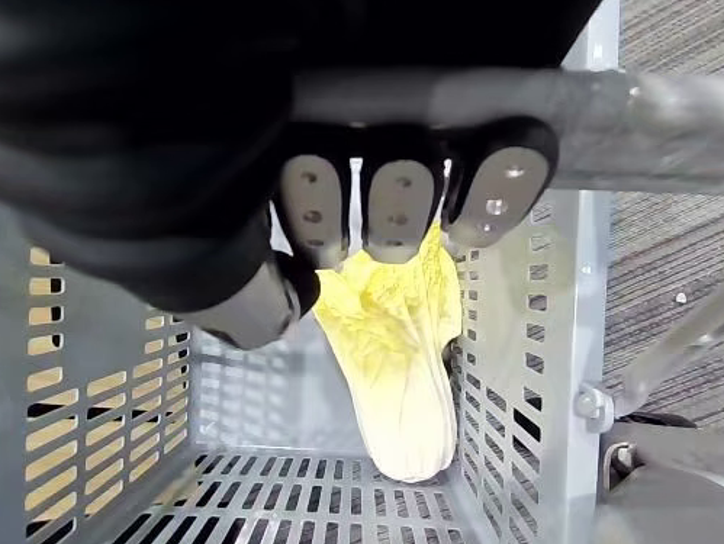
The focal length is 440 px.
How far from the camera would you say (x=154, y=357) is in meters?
0.304

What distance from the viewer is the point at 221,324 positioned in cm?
9.3

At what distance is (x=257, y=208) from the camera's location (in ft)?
0.226

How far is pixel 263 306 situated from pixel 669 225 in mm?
676

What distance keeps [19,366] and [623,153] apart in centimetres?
21.9

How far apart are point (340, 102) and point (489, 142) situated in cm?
2.5

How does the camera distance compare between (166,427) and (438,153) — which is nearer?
(438,153)

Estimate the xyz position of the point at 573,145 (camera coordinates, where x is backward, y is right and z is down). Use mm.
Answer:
(-75, 34, -21)

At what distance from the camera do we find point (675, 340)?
144 millimetres

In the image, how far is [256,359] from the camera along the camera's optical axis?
1.111 ft

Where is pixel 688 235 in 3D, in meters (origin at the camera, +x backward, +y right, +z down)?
(-0.609, 0.424, -0.047)

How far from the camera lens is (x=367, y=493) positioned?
282 millimetres

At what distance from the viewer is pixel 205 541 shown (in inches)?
9.02

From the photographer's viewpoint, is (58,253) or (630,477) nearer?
(58,253)

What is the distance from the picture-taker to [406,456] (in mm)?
296

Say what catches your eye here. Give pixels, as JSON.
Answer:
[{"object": "pale yellow leafy cabbage", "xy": [395, 364]}]

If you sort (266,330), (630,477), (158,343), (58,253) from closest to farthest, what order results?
(58,253)
(266,330)
(630,477)
(158,343)

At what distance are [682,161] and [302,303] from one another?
8.0cm
